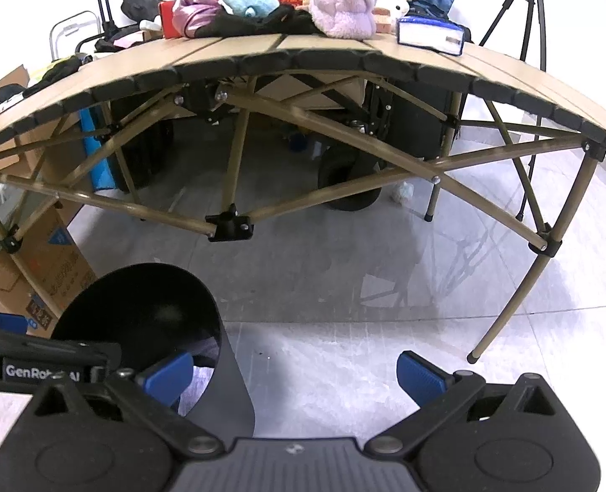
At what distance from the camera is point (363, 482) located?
4.2cm

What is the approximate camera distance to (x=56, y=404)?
0.201 feet

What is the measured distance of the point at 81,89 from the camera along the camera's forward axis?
0.486ft

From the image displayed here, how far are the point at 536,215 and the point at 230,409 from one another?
45.9 cm

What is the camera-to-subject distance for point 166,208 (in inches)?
34.85

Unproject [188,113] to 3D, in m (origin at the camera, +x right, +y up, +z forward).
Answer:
(-0.306, 0.366, 0.756)

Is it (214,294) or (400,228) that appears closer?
(214,294)

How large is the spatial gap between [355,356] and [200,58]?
1.729 ft

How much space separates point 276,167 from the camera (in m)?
1.027

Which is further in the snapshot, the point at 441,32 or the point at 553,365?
the point at 553,365

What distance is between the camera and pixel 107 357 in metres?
0.139

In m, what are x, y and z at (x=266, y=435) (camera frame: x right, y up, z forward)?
(-0.059, -0.304, 0.436)

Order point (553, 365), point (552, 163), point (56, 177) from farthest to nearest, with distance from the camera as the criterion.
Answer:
point (552, 163) → point (56, 177) → point (553, 365)

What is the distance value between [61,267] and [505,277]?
1032mm

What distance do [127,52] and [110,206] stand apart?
1.013ft

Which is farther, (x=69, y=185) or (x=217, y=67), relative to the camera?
(x=69, y=185)

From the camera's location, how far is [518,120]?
117.2 centimetres

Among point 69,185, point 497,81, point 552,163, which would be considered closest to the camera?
point 497,81

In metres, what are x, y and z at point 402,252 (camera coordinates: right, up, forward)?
(0.244, -0.014, 0.737)

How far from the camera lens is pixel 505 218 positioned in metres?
0.286

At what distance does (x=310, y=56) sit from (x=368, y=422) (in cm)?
50.8

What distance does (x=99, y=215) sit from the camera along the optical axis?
88.8 cm

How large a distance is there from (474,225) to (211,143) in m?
1.013
